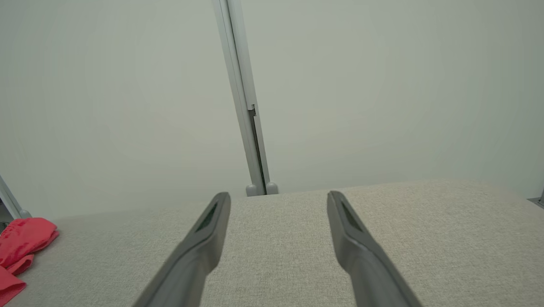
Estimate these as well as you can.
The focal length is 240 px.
Operator: Depth reading at the spot at pixel (x=239, y=212) (cm)? Answer in a sentence.
Robot: Looking through the camera, the spot at pixel (x=239, y=212) is about 41.4 cm away.
Operator: Need the closer of the spot at pixel (x=443, y=254) and the spot at pixel (x=254, y=180) to the camera. Answer in a sentence.
Robot: Checking the spot at pixel (x=443, y=254) against the spot at pixel (x=254, y=180), the one with less depth is the spot at pixel (x=443, y=254).
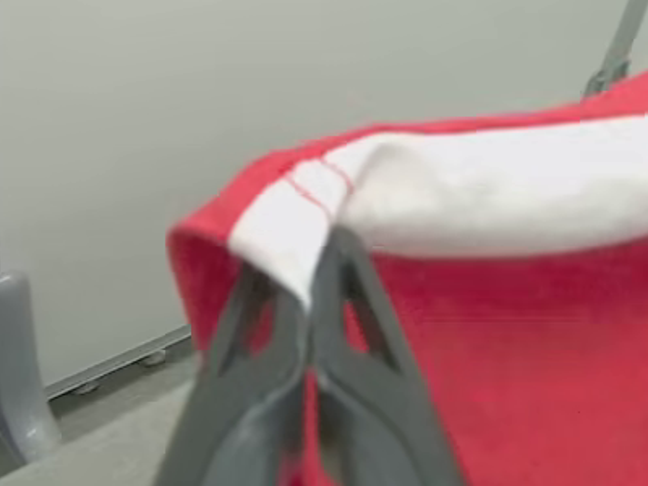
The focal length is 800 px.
Operator: Depth reading at the spot at pixel (x=41, y=439) (cm)? Answer in a sentence.
Robot: Looking through the camera, the spot at pixel (x=41, y=439) is about 73.0 cm away.
Operator: Need the closer of the spot at pixel (x=247, y=18) and the spot at pixel (x=546, y=76) to the camera. Answer in a sentence.
Robot: Checking the spot at pixel (x=247, y=18) against the spot at pixel (x=546, y=76), the one with less depth is the spot at pixel (x=247, y=18).
